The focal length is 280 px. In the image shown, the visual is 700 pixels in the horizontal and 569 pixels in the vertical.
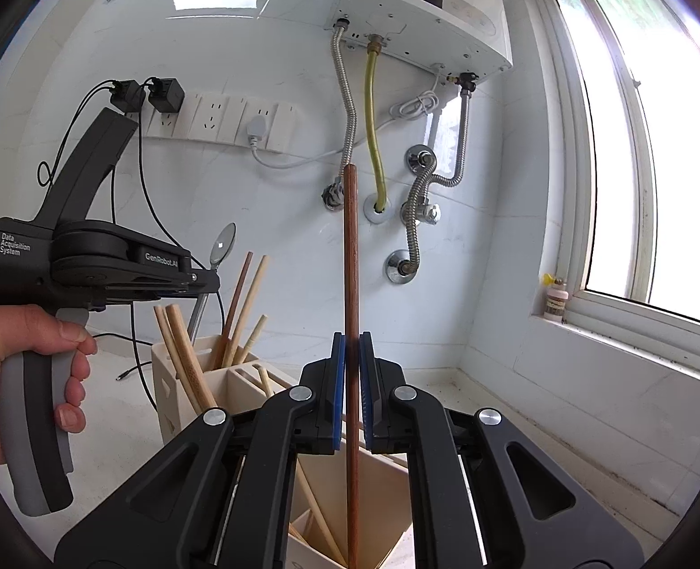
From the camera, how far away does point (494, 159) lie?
526mm

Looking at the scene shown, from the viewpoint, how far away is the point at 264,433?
0.203 ft

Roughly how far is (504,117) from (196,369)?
0.754m

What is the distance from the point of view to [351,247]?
0.131 metres

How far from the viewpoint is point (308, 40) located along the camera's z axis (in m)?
0.366

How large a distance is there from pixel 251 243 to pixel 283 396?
0.390 meters

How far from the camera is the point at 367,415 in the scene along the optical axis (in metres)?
0.077

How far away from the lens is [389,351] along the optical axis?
54.1 centimetres

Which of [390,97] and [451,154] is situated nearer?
[390,97]

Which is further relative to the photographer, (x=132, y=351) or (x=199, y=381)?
(x=132, y=351)

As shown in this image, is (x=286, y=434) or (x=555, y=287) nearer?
(x=286, y=434)

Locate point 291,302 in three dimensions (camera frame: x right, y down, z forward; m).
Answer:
(-0.101, 0.031, 0.466)

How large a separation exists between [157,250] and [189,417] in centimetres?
12.4

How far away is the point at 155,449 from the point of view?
225 mm

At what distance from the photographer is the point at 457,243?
536mm

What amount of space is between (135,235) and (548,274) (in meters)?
0.568

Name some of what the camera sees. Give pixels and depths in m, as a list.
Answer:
- chopstick (351, 241): 0.130 m
- holder (212, 381): 0.170 m

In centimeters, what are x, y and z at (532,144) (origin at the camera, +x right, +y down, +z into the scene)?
(39.3, -29.8, 43.9)
